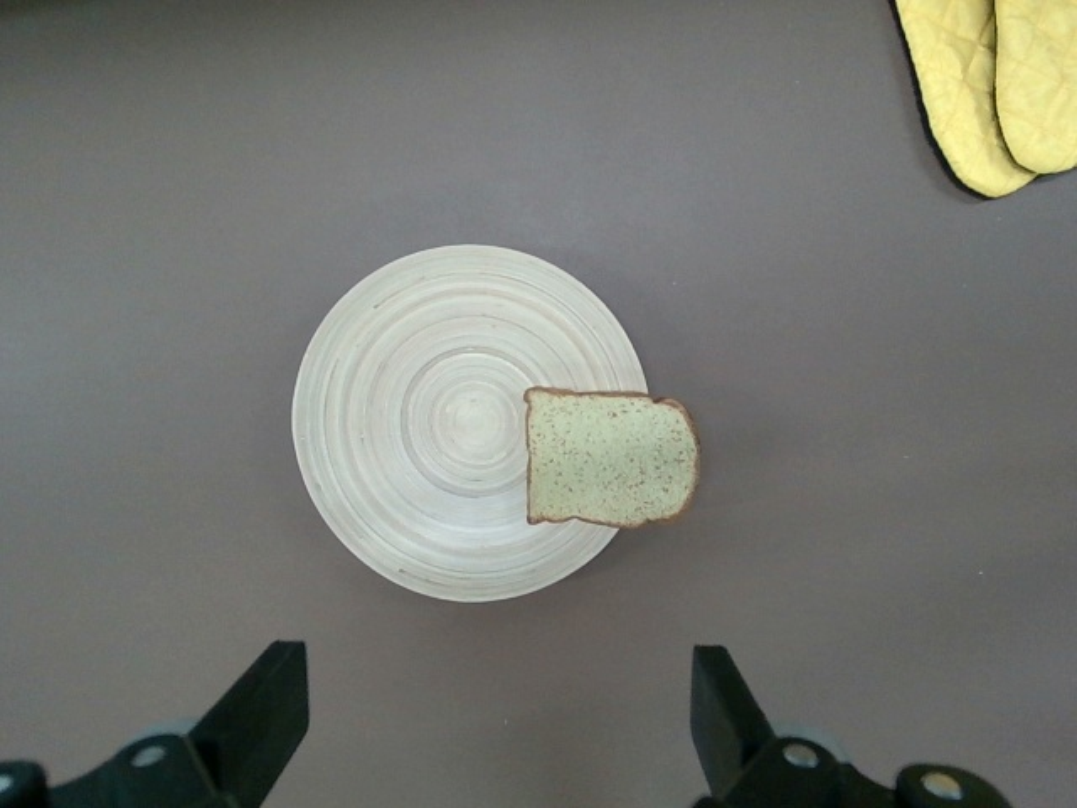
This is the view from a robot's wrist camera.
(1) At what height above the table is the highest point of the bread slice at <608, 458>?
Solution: 6.7 cm
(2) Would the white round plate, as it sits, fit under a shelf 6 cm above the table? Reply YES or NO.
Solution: YES
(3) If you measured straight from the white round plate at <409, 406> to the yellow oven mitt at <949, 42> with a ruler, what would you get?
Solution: 53.0 cm
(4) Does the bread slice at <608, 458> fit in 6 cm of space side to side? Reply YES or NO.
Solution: NO
